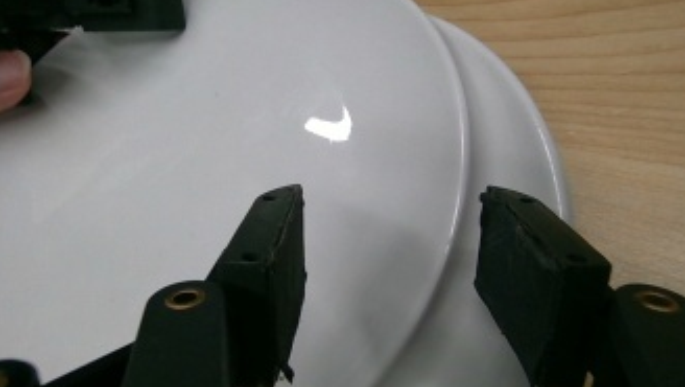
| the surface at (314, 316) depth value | 4.5 in |
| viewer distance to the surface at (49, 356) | 5.6 in |
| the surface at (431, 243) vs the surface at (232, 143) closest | The surface at (431, 243) |
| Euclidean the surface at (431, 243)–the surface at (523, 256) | 1.1 in |
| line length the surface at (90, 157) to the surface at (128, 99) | 1.2 in |
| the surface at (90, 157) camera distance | 7.5 in |
